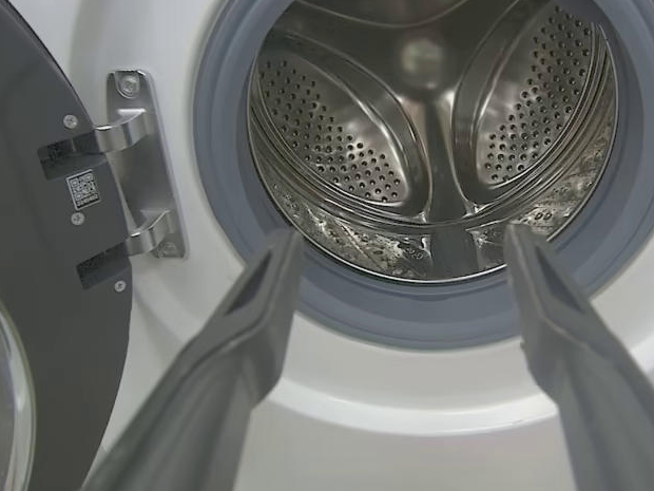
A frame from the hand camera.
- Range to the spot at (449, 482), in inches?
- 19.8 in
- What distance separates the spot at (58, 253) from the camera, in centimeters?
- 33.4 cm
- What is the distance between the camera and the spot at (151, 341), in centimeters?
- 45.7 cm
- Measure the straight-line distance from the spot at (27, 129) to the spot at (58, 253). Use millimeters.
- 75 mm
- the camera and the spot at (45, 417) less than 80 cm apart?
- Yep
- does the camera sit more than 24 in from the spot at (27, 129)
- Nope
